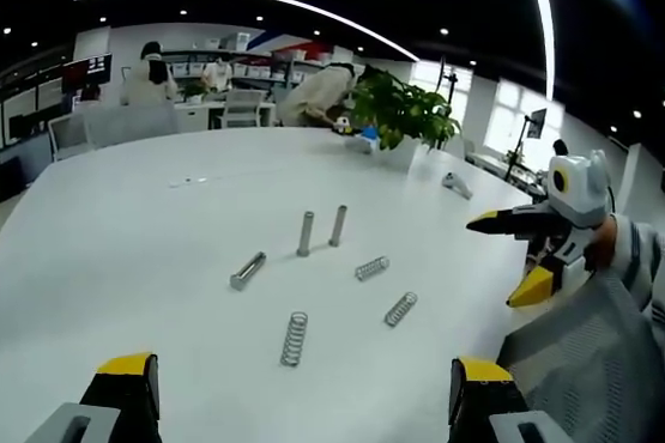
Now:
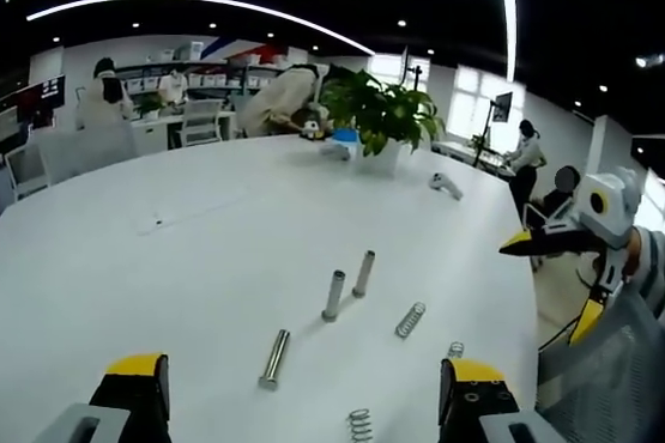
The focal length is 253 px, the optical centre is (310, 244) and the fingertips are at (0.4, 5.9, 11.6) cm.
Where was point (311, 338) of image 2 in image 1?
[284, 264]
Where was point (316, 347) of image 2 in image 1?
[285, 270]
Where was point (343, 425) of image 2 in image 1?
[284, 324]
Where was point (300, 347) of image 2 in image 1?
[272, 267]
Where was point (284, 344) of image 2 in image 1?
[260, 262]
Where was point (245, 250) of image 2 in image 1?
[253, 206]
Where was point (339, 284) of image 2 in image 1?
[309, 224]
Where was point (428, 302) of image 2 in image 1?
[394, 261]
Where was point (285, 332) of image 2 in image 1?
[263, 254]
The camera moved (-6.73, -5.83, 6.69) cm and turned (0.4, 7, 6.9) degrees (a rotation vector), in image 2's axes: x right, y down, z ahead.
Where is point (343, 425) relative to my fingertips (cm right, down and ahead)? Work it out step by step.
In image 1: (284, 324)
Lens distortion: too large to triangulate
Depth by eye ≈ 15.8 cm
Right of the camera ≈ 2.5 cm
Down from the camera ≈ 14.1 cm
Offset = (right, down, depth) - fingertips = (2.5, 14.1, 15.8) - (0.4, 5.9, 11.6) = (2.1, 8.2, 4.2) cm
Between the fingers? no
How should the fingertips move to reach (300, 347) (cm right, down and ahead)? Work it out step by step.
In image 1: (272, 267)
Lens distortion: too large to triangulate
Depth by eye ≈ 22.2 cm
Right of the camera ≈ -1.0 cm
Down from the camera ≈ 9.7 cm
Offset = (right, down, depth) - fingertips = (-1.0, 9.7, 22.2) - (0.4, 5.9, 11.6) = (-1.4, 3.8, 10.6) cm
Between the fingers? no
